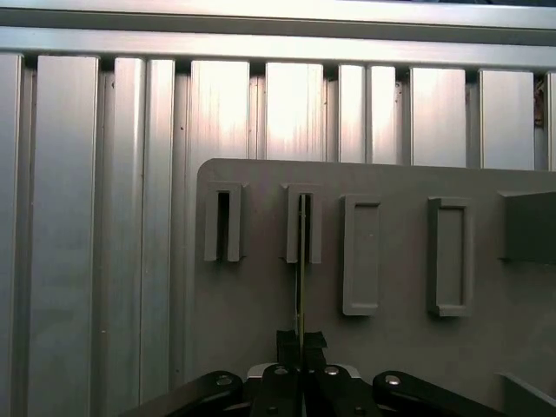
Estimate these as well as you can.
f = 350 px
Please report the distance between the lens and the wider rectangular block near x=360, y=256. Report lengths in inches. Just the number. 6.6
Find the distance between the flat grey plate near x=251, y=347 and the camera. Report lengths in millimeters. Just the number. 172
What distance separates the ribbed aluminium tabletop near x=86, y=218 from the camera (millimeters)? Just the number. 178
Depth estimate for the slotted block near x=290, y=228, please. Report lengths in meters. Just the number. 0.154
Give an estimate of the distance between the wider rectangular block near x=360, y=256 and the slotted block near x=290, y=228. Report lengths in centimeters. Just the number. 3.9
